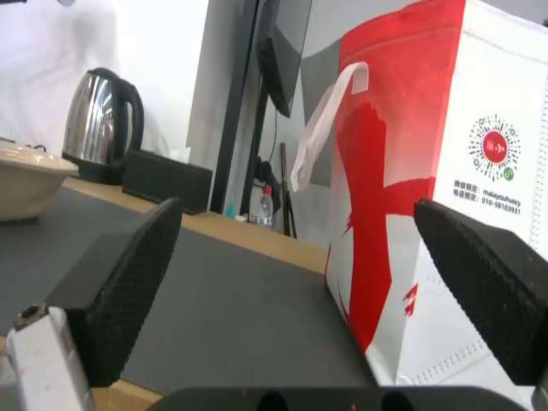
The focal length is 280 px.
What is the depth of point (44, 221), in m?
0.429
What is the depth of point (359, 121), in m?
0.355
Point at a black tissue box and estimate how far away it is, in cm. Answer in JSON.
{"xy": [153, 177], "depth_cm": 76.6}
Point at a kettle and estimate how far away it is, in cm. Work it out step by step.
Pixel: (96, 144)
Endpoints: (67, 118), (142, 133)
Span in pixels = √((142 - 67)² + (133 - 118)²) = 76 px
Real span ≈ 20.2 cm
Depth = focal length · real span / span in pixels = 280 · 20.2 / 76 = 74.4 cm
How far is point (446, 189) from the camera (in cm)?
27.8
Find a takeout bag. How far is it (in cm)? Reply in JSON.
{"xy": [434, 107], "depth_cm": 27.9}
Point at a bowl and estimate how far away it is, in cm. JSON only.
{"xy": [33, 174], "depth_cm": 36.6}
